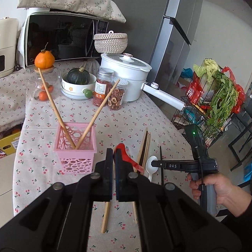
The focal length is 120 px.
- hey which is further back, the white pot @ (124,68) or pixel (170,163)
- the white pot @ (124,68)
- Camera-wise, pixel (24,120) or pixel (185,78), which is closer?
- pixel (24,120)
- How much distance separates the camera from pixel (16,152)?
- 21.4cm
